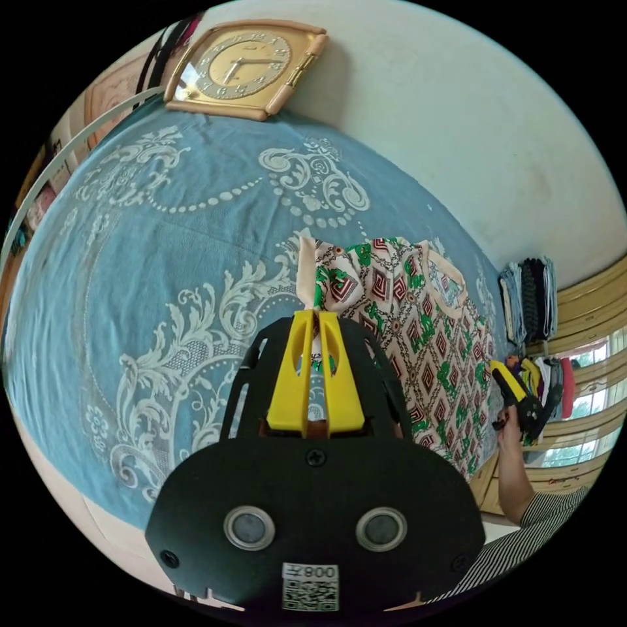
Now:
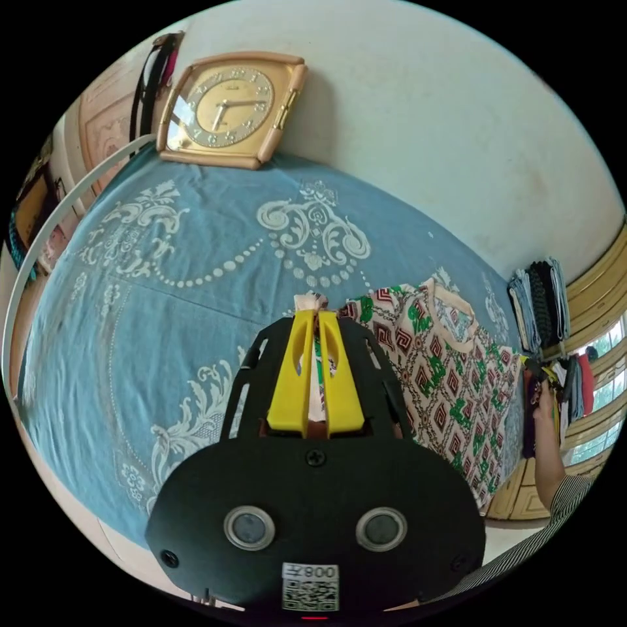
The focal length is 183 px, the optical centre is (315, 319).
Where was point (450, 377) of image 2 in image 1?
[439, 338]
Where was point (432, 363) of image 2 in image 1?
[423, 320]
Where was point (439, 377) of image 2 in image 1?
[429, 335]
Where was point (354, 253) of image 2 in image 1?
[353, 204]
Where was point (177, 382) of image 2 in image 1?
[154, 305]
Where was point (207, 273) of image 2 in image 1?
[201, 201]
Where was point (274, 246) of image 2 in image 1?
[273, 184]
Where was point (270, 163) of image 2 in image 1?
[277, 117]
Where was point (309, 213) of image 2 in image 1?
[311, 163]
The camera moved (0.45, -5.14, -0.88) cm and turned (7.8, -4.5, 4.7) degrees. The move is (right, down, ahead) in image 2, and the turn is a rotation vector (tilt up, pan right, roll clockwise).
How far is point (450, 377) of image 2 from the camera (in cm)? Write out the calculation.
Same point in image 1: (439, 338)
Lens distortion: too large to triangulate
Depth ~ 27.8 cm
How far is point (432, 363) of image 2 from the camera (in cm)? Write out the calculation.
Same point in image 1: (423, 320)
Lens distortion: too large to triangulate
Depth ~ 27.5 cm
